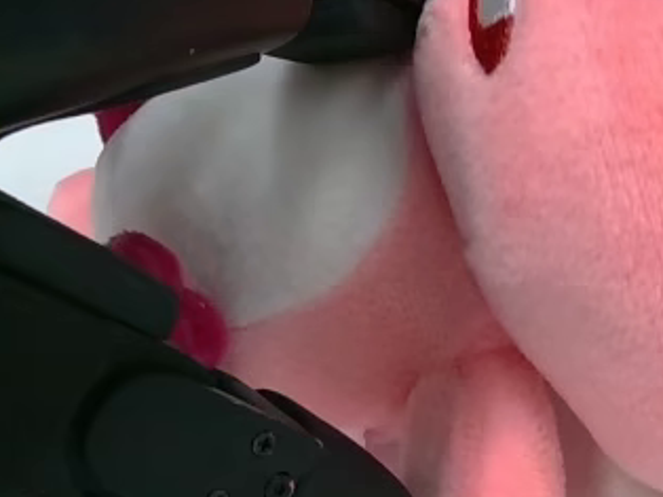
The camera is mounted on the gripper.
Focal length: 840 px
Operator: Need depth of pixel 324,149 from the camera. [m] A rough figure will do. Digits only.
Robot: 0.12
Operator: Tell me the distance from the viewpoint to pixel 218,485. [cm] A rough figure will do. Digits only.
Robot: 10
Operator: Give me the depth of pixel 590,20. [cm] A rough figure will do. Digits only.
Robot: 10
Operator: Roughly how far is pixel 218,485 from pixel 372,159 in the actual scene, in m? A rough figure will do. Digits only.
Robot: 0.05
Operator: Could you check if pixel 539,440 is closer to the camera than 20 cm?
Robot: yes
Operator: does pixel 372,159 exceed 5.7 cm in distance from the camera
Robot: yes
